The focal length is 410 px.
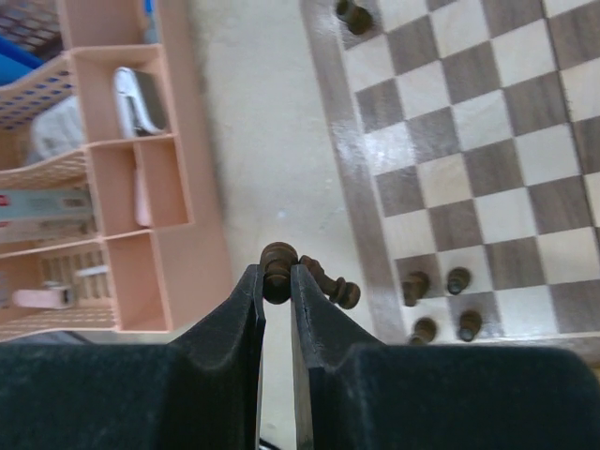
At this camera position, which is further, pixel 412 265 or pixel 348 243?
pixel 348 243

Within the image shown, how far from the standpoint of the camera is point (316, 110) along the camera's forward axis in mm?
335

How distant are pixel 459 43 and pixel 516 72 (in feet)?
0.126

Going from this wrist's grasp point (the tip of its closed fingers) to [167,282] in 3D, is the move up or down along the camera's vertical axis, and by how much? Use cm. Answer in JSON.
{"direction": "down", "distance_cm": 2.8}

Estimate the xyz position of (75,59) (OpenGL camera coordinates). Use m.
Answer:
(-0.190, 0.140, -0.336)

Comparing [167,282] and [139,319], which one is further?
[139,319]

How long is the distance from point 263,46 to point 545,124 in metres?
0.225

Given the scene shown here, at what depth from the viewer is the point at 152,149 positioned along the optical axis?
356 millimetres

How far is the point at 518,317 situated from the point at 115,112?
364 millimetres

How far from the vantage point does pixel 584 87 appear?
9.20 inches

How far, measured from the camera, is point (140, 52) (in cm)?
35.2

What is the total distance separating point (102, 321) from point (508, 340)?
353 millimetres

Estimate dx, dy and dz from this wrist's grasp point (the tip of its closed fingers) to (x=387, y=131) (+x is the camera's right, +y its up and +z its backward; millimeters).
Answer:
(68, 82, -137)

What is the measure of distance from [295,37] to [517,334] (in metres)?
0.275

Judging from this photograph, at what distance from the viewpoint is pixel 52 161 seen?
36.6 cm

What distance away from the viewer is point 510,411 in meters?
0.031

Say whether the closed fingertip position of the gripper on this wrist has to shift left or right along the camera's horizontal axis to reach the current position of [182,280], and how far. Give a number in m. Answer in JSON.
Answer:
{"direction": "left", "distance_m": 0.090}

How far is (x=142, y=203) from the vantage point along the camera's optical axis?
14.41 inches

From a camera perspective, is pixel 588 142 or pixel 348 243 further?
pixel 348 243

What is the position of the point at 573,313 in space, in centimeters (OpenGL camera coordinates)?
(16.2, -5.3, -24.7)

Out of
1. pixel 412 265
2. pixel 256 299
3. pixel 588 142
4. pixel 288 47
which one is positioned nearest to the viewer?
pixel 256 299

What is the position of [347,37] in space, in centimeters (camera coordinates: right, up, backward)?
(3.3, 13.3, -29.2)

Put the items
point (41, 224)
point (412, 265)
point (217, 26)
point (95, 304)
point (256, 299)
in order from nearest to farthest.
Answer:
point (256, 299) → point (412, 265) → point (217, 26) → point (41, 224) → point (95, 304)

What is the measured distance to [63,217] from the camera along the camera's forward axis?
17.12 inches

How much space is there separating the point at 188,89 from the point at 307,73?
0.371ft

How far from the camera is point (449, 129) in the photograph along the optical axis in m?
0.268

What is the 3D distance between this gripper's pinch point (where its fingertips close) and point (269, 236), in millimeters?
220
